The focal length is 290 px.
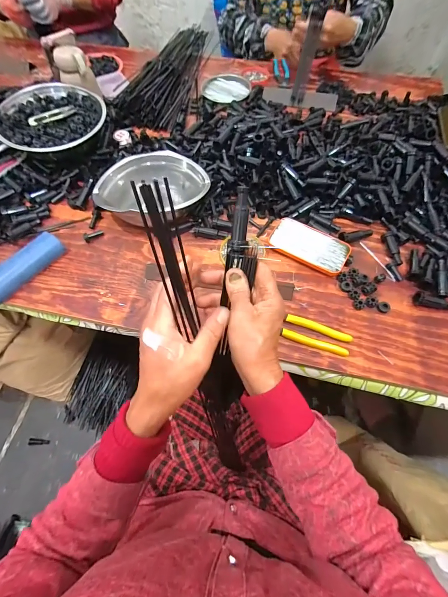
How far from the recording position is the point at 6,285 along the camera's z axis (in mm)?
518

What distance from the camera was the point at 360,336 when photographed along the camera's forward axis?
1.600 ft

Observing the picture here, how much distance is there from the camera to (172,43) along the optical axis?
96.0cm

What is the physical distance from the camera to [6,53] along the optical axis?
98.0 centimetres

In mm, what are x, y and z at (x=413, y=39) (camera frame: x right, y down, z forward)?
(918, -1253, 1416)

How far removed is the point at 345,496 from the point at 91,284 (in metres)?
0.496

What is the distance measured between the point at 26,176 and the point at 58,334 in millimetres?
504

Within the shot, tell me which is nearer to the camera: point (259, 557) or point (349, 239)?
point (259, 557)

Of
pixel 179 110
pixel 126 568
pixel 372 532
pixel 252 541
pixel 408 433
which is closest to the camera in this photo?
pixel 126 568

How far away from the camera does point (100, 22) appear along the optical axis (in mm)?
1082

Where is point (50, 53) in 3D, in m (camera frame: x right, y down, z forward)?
(-0.390, -0.554, 0.660)

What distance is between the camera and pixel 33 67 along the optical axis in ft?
2.942

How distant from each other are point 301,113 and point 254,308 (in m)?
0.682

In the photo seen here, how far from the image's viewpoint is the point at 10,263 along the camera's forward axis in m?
0.534

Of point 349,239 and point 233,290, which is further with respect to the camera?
point 349,239

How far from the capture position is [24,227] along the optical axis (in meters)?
0.587

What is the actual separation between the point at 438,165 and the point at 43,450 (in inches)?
58.15

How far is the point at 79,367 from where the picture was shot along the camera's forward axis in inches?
43.35

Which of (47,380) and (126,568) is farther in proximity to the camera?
(47,380)

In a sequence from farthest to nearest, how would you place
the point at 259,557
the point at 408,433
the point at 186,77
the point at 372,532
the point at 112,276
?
the point at 408,433, the point at 186,77, the point at 112,276, the point at 259,557, the point at 372,532

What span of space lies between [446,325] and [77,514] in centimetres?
58.9

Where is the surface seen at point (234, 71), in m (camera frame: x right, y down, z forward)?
(0.031, -0.674, 0.868)

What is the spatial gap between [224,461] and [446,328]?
45.3 cm
